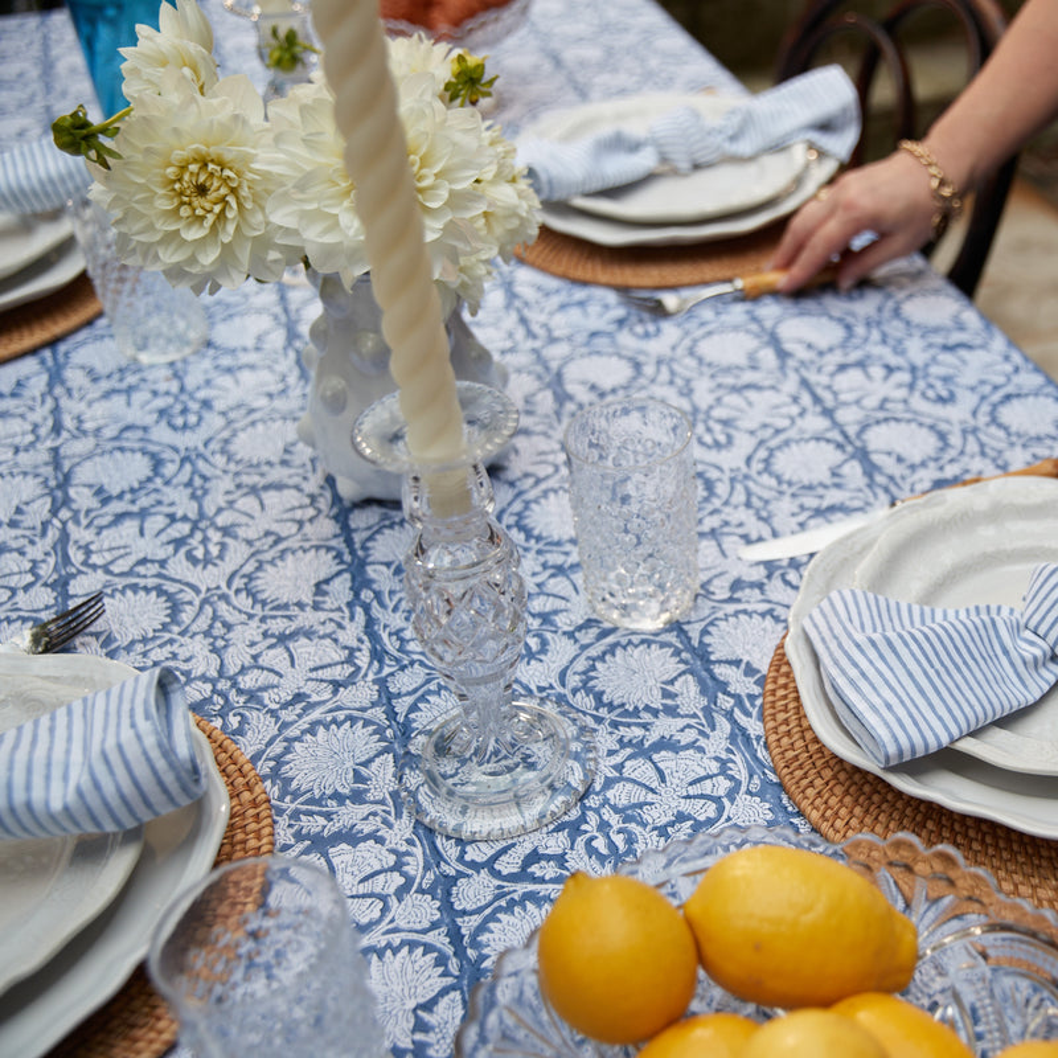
Work out whether the folded napkin located at [702, 136] or the white hobnail vase located at [366, 380] is the more distant one.
a: the folded napkin b: the white hobnail vase
a
Is the white hobnail vase located at [366, 380]'s width under 0.08 meters?
a: Yes b: No
b
I'd like the real length of the folded napkin located at [702, 136], please.
a: 1.02 meters b: 0.41 meters c: 0.26 meters d: 0.65 meters
c
